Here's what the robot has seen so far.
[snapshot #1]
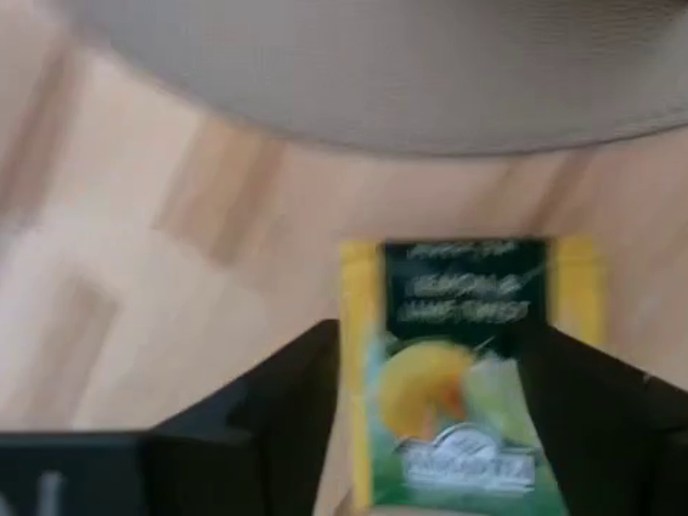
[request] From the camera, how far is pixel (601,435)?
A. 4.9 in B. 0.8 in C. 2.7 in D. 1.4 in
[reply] C
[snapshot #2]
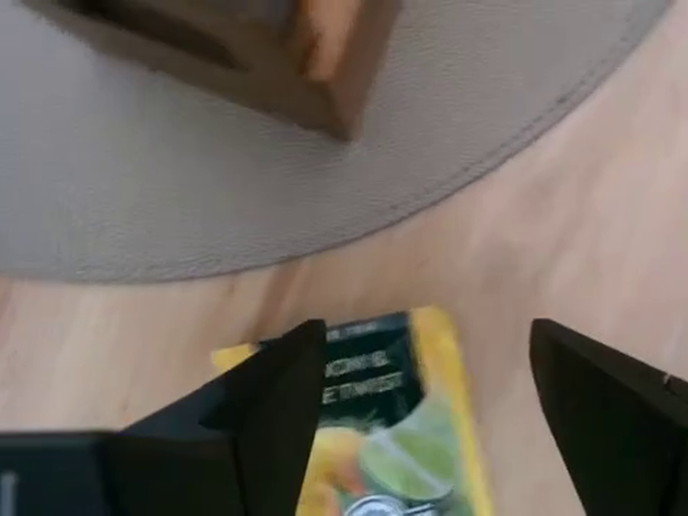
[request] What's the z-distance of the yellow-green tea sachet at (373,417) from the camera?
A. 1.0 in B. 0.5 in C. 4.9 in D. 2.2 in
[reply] C
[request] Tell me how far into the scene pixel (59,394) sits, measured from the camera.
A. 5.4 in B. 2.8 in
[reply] A
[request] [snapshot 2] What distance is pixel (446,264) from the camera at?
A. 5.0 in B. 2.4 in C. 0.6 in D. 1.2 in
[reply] A
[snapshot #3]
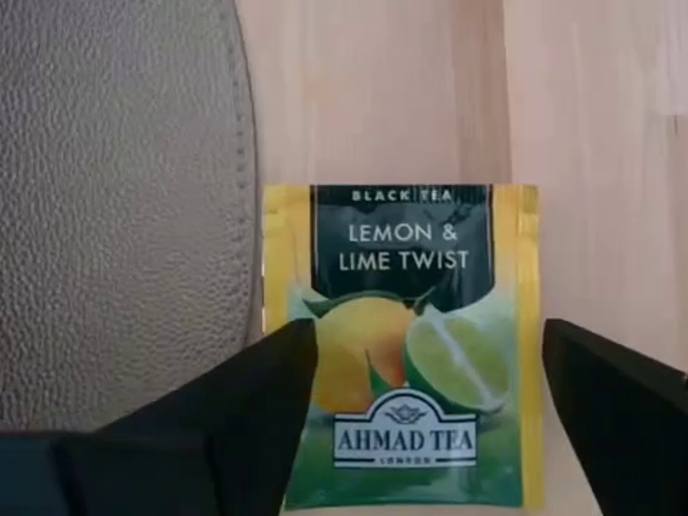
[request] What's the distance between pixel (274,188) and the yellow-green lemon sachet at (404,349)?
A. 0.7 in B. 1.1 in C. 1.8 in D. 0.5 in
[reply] C
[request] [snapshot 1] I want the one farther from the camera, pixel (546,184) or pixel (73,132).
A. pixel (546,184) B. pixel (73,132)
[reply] B
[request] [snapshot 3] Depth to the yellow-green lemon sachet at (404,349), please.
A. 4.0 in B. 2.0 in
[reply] A
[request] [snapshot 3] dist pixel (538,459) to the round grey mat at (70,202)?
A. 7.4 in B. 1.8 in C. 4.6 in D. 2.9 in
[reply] C
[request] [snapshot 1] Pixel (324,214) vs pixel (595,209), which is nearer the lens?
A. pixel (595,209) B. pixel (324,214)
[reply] A
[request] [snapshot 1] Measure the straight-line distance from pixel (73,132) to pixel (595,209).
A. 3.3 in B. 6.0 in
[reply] B
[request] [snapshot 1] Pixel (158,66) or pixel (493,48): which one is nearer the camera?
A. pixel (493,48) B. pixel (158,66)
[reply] A
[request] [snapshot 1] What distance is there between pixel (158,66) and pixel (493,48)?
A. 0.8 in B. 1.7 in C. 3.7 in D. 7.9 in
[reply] C
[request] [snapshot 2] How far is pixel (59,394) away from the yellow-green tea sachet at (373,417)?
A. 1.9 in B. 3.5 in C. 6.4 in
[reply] B
